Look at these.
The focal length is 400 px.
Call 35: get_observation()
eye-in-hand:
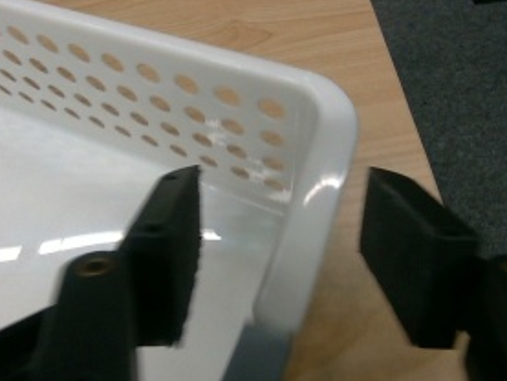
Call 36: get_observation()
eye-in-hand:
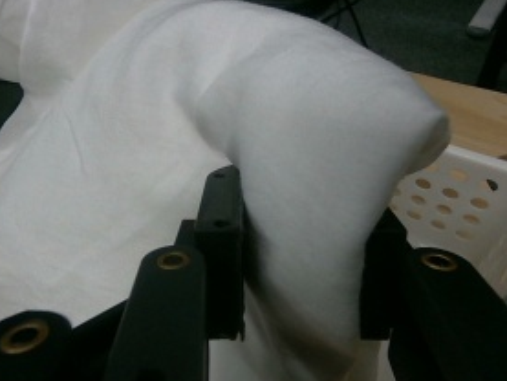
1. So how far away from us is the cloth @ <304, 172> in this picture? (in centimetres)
Approx. 8.2 cm.
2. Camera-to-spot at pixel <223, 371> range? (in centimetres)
Approx. 9.1 cm.
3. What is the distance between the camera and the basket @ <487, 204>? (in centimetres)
Approx. 21.6 cm.
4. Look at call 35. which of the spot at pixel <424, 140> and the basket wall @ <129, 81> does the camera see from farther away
The spot at pixel <424, 140>.
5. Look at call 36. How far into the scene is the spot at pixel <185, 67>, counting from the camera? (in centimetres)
Approx. 11.7 cm.
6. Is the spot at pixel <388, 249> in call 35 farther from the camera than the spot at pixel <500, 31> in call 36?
No.
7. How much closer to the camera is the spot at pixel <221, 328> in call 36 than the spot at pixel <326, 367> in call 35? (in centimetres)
7.2 cm.
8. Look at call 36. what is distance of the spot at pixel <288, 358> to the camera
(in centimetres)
Approx. 8.7 cm.
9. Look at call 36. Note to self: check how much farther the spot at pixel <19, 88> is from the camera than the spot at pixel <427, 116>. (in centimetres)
Approx. 7.6 cm.
